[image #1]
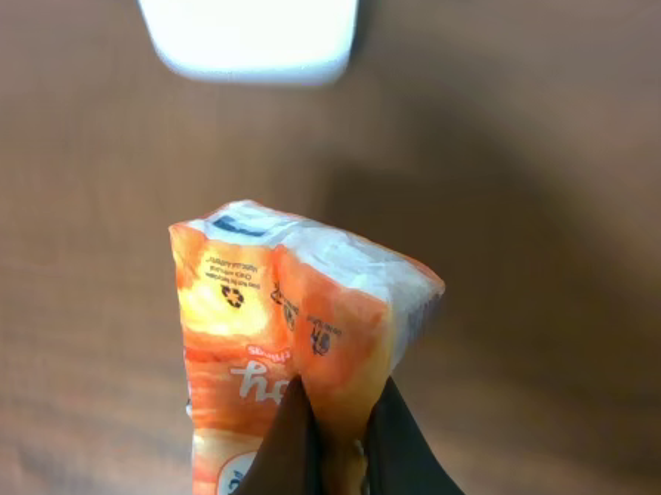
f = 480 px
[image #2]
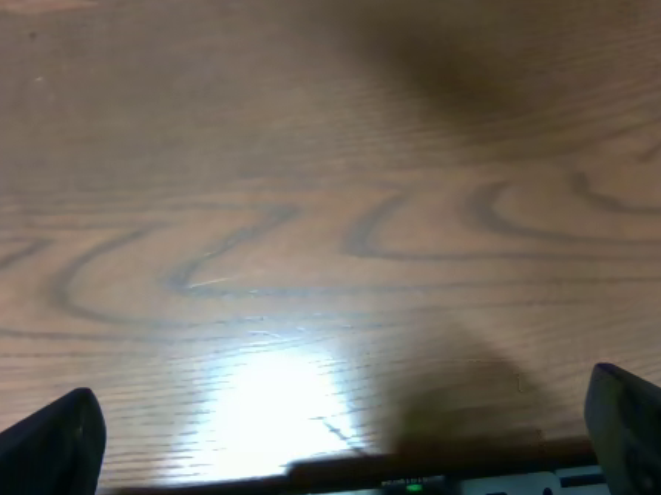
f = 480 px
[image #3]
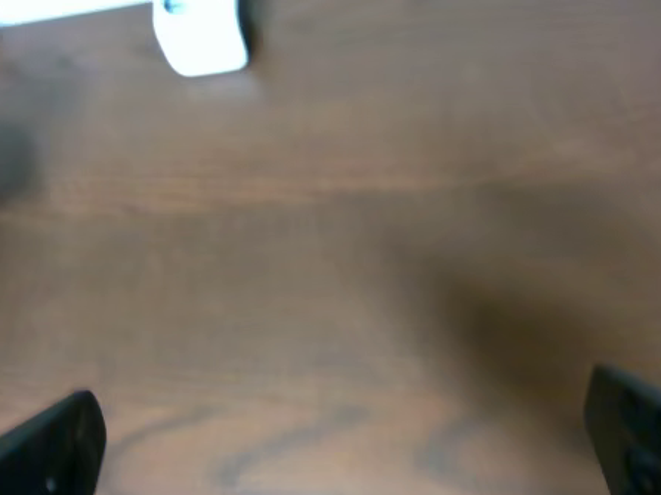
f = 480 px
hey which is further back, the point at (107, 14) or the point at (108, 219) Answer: the point at (107, 14)
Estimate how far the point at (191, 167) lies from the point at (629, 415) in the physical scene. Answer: 0.446m
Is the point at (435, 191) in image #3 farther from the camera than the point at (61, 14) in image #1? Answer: yes
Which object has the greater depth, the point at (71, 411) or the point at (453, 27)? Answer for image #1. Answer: the point at (453, 27)
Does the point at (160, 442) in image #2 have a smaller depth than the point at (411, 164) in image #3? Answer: yes
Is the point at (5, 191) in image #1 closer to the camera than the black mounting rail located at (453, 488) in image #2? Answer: yes
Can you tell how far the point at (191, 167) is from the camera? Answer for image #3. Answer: 0.470m
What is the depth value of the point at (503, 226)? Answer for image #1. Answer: 0.208m
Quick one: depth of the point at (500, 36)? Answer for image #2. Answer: 0.355m
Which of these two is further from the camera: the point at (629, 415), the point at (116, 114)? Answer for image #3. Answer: the point at (116, 114)
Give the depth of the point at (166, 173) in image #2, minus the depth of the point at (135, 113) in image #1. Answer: 0.150m
